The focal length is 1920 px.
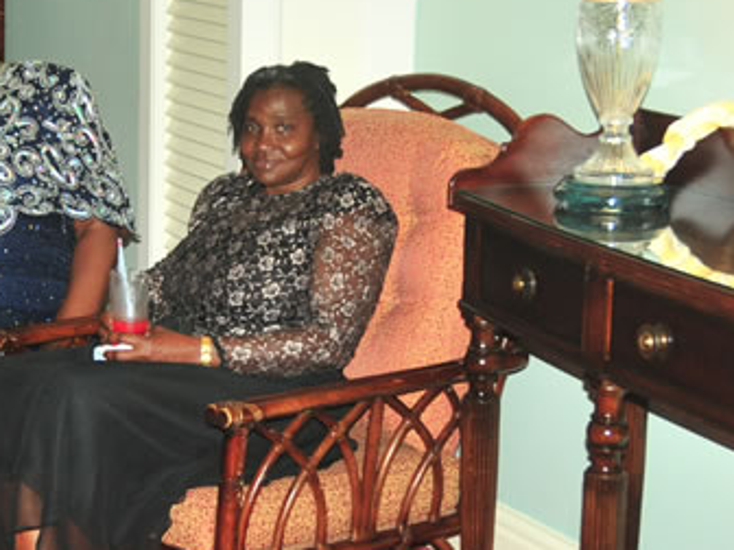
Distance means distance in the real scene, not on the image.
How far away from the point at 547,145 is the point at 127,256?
223 cm

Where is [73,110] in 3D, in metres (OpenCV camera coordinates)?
(-0.62, -0.35, 4.04)

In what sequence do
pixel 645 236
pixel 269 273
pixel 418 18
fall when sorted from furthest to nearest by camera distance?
pixel 418 18 → pixel 269 273 → pixel 645 236

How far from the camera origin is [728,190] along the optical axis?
3179 millimetres

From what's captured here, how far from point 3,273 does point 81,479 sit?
2.53 feet

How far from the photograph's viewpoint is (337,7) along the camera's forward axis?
4.25 metres

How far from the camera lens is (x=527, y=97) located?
3.90m

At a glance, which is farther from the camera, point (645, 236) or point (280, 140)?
point (280, 140)

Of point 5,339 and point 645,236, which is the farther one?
point 5,339

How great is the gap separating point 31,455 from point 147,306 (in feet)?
1.19

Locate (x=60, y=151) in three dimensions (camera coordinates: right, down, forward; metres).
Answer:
(-0.65, -0.26, 4.01)

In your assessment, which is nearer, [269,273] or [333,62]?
[269,273]

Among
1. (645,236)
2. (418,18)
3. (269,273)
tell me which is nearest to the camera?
(645,236)

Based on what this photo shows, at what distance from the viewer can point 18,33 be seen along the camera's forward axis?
238 inches

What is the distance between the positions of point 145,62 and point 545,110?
4.75ft

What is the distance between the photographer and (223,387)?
3486 mm

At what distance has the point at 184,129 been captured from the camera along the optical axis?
4.85 metres

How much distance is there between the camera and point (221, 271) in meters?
3.67

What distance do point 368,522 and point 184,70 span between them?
1.71m

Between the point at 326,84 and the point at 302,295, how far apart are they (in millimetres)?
423

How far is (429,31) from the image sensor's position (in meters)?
4.21

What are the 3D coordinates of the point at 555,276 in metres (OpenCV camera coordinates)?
(0.29, 0.00, 2.98)

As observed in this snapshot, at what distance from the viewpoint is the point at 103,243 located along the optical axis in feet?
13.2
